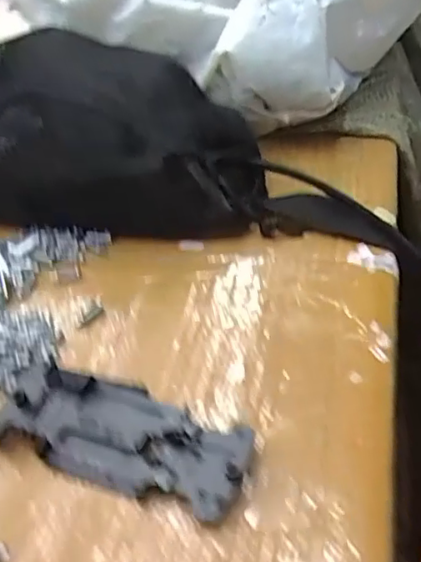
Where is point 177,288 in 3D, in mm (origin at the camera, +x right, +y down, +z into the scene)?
(-18, 6, 350)

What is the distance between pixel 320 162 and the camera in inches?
17.20

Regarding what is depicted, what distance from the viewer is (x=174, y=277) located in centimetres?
35.9

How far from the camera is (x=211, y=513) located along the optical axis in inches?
9.01

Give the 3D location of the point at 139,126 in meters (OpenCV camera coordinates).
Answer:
(-0.041, -0.088, 0.375)

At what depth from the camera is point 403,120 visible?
47.9cm

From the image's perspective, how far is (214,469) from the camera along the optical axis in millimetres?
240

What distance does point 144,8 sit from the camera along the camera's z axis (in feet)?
1.450

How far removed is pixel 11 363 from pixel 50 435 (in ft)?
0.200

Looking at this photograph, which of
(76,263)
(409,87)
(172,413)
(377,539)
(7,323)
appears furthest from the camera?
(409,87)

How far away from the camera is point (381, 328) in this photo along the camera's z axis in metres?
0.301

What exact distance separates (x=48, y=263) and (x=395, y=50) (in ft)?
1.166

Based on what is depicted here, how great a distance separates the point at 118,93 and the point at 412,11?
0.257m

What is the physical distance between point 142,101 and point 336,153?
0.143 metres

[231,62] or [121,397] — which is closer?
[121,397]

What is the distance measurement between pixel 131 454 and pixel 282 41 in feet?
0.945

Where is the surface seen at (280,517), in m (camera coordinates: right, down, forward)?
(0.029, 0.097, 0.227)

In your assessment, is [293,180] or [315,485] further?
[293,180]

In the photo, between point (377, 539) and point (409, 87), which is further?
point (409, 87)

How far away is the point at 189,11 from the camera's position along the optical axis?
434mm

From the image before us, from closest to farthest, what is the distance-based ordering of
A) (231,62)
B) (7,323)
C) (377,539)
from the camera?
(377,539) < (7,323) < (231,62)

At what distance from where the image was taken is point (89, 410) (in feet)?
0.911
